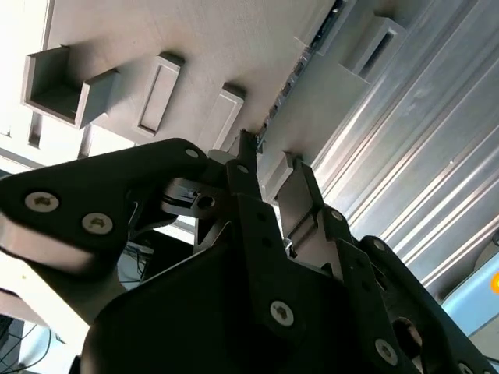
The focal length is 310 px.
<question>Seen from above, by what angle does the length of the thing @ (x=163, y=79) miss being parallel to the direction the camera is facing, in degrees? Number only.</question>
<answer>27</answer>
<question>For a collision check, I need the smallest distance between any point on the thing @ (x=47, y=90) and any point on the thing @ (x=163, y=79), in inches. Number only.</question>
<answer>0.9</answer>
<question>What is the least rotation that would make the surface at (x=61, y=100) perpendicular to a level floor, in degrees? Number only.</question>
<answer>5</answer>
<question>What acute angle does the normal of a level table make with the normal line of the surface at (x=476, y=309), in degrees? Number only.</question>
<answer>7</answer>
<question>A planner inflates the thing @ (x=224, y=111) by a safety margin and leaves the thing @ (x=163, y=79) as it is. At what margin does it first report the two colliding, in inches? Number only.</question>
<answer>1.1</answer>
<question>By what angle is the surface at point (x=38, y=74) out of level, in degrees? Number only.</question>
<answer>85</answer>
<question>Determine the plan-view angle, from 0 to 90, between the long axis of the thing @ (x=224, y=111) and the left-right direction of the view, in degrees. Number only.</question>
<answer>64</answer>
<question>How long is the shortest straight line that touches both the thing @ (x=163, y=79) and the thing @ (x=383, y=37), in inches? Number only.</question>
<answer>4.1</answer>
